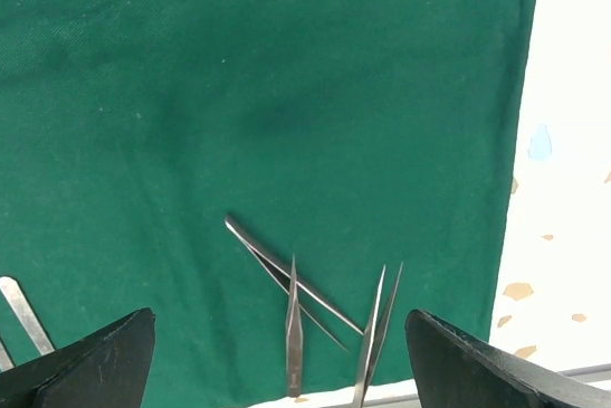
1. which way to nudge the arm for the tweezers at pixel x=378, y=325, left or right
right
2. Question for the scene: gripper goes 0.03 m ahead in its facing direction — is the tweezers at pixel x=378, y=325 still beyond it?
yes
